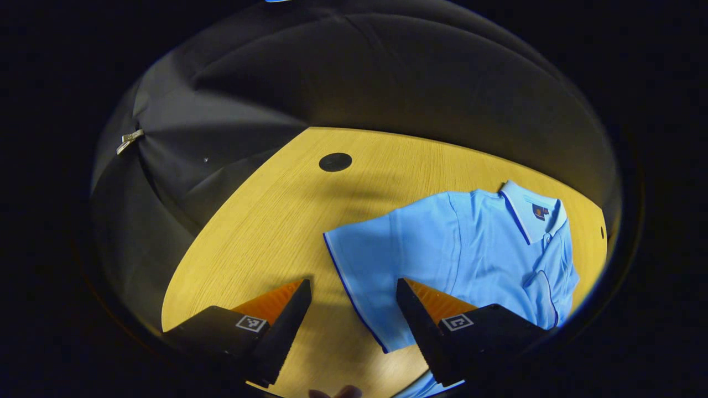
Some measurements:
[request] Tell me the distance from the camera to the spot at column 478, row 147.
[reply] 25.6 centimetres.
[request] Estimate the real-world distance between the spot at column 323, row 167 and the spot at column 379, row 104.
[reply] 14.8 centimetres.
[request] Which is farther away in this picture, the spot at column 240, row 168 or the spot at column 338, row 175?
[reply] The spot at column 240, row 168.
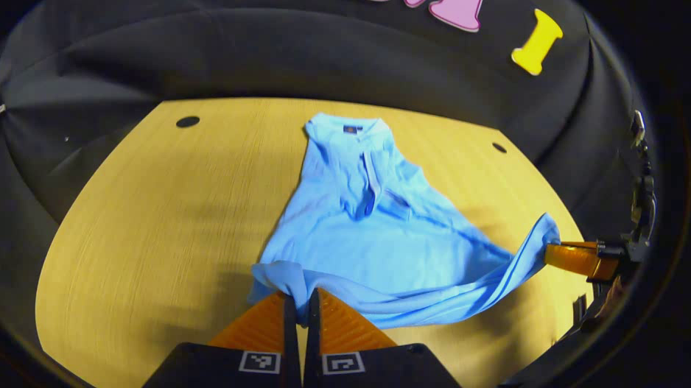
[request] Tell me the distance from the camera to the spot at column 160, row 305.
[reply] 16.0 centimetres.
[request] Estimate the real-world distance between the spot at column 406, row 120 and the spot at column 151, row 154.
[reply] 59.1 centimetres.
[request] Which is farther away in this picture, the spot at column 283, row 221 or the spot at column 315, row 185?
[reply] The spot at column 315, row 185.
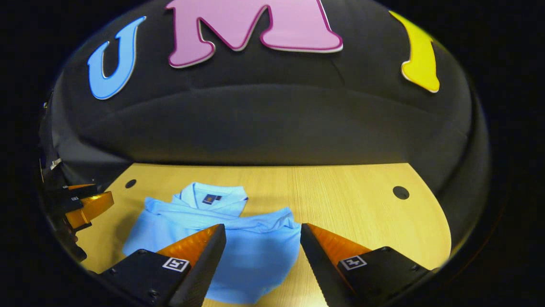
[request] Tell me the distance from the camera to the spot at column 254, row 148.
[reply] 37.9 centimetres.
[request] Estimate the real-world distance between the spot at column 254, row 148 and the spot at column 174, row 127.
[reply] 21.6 centimetres.
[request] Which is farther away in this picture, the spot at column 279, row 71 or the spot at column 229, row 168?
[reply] The spot at column 229, row 168.
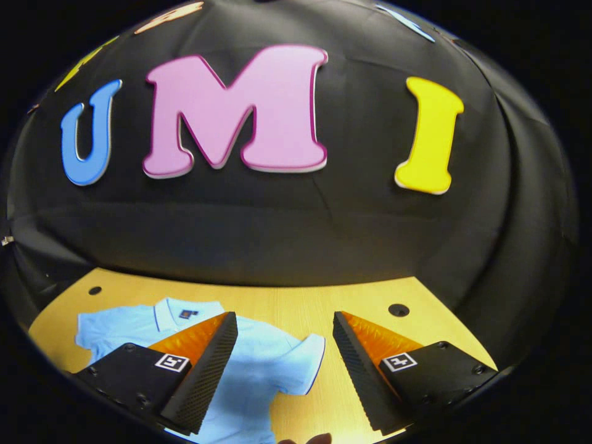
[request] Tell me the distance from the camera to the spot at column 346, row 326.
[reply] 11.0 centimetres.
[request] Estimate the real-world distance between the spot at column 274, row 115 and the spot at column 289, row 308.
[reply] 42.9 centimetres.
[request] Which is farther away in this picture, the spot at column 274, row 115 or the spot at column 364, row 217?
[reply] The spot at column 364, row 217.
